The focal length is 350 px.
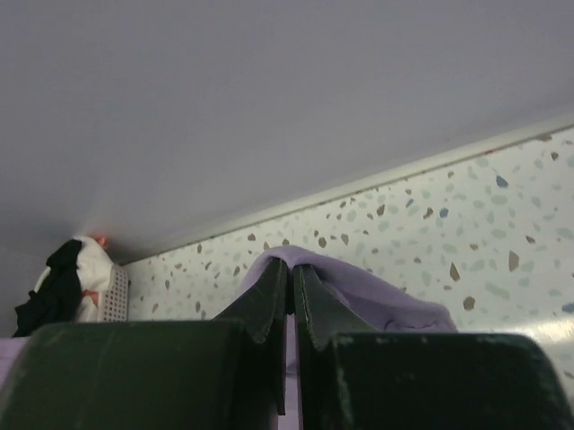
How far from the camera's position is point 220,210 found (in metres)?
0.684

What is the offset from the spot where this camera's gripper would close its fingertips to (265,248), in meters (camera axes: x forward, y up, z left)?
(0.503, -0.034, 0.050)

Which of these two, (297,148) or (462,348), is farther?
(297,148)

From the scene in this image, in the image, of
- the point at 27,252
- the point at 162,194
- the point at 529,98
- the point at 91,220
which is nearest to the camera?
the point at 529,98

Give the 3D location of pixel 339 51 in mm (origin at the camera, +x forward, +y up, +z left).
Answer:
(384, 185, -50)

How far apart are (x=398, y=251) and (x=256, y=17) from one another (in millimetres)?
371

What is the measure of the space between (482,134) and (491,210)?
0.122 m

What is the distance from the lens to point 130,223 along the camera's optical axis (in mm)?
705

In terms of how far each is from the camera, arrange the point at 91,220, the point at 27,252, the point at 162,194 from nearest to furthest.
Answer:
the point at 162,194 → the point at 91,220 → the point at 27,252

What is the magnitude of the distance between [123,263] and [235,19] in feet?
2.169

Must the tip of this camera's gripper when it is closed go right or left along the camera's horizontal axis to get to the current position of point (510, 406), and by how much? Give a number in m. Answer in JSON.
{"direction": "right", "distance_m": 0.020}

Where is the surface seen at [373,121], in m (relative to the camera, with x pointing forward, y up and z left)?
(0.491, 0.138, -0.111)

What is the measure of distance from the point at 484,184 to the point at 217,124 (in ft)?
1.288

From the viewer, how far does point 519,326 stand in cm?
43.5

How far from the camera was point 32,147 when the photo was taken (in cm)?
48.5

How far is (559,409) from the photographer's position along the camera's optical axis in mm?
29

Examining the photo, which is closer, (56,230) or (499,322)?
(499,322)

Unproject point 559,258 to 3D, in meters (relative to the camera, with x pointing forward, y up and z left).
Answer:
(0.441, -0.048, -0.335)

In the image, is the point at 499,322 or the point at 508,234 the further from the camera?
the point at 508,234

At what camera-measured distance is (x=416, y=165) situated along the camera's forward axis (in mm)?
575

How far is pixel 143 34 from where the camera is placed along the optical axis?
0.348 m

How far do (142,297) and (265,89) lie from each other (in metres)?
0.546

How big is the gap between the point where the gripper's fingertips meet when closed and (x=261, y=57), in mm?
308

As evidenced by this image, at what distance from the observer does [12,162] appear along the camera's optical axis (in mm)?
511

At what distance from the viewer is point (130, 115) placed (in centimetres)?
44.4

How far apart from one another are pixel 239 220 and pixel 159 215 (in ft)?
0.513

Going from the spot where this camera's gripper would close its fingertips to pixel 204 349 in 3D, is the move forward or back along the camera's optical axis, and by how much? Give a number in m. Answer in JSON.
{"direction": "back", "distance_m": 0.117}
